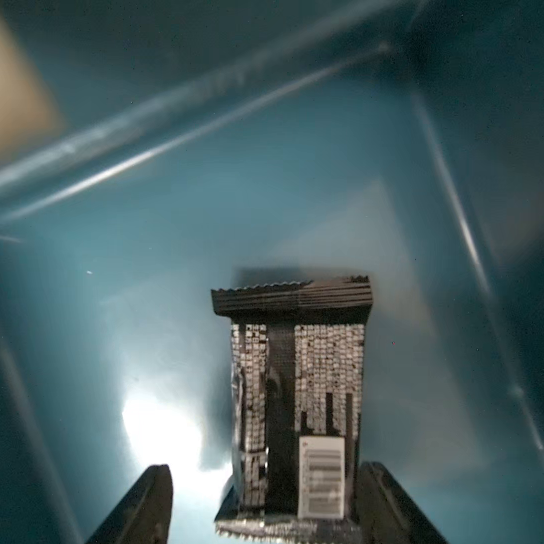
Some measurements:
In the gripper frame, where vertically is the open drawer located at (473,218) compared with the gripper's line of pointing, in millimetres?
58 mm up
From the wrist camera, does the open drawer located at (473,218) show up left or right of the gripper?
right
What is the depth gap between the gripper fingertips and the open drawer located at (473,218), along the approach direction only, in millimetres?
54 mm
